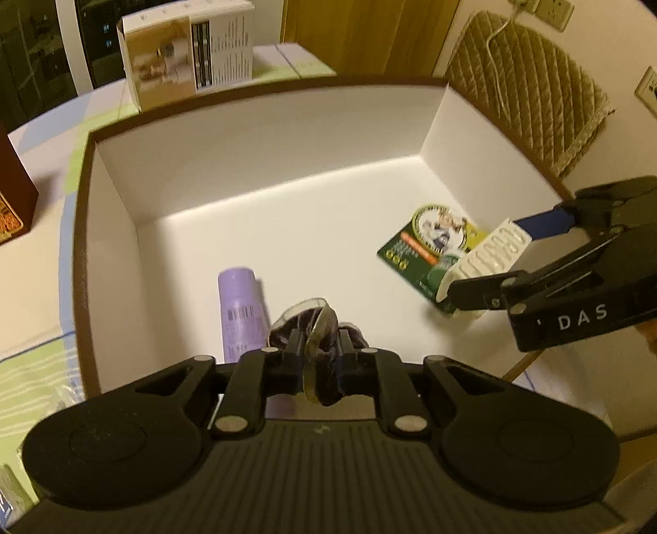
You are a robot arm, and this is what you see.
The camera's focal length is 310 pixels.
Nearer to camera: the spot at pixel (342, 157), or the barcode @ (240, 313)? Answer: barcode @ (240, 313)
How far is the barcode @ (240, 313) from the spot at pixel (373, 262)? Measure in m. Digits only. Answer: 0.128
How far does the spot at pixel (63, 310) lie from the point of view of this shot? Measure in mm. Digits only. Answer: 203
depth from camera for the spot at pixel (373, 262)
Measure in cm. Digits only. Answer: 27.2
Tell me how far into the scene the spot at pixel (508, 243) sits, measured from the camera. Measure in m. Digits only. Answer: 0.186
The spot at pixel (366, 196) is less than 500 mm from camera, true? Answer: yes
